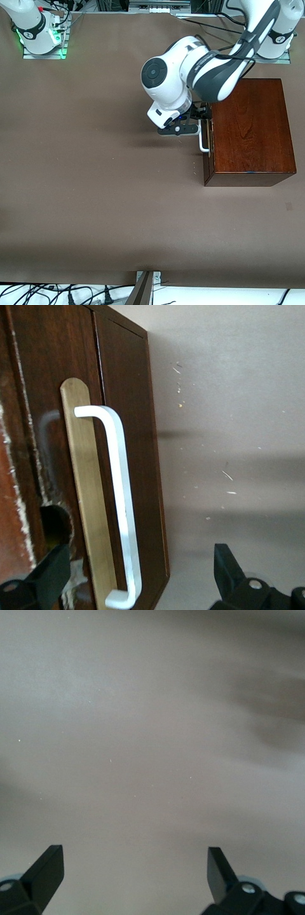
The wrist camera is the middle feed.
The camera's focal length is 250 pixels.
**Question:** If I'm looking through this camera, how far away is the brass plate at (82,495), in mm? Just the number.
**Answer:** 183

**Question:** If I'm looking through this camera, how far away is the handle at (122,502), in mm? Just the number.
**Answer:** 179

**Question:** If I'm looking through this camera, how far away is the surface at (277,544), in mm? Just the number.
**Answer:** 295

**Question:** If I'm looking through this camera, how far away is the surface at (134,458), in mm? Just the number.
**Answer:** 269

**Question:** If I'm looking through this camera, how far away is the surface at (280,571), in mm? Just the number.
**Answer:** 301

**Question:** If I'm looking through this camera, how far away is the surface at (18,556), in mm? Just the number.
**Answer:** 154

